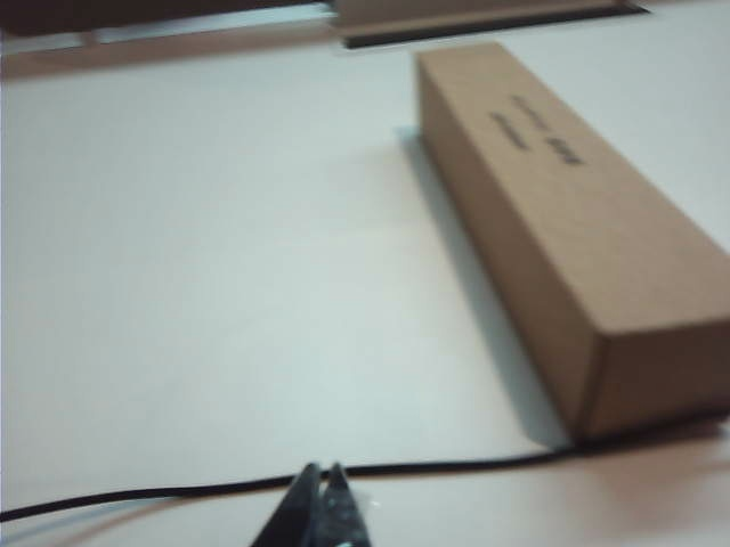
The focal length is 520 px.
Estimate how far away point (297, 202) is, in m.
0.365
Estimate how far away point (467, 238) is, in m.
0.321
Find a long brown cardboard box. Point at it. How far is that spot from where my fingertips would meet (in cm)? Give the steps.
Where the fingertips would meet: pixel (324, 482), depth ≈ 9.5 cm
Long brown cardboard box: pixel (611, 284), depth ≈ 18.9 cm
Ahead = object depth - fingertip depth = 18.9 - 9.5 = 9.4 cm
Right of the fingertips ≈ 9.5 cm
Down from the fingertips ≈ -3.4 cm
Distance = sqrt(ahead^2 + right^2 + down^2) = sqrt(9.4^2 + 9.5^2 + (-3.4)^2) = 13.8 cm
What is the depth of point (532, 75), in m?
0.339
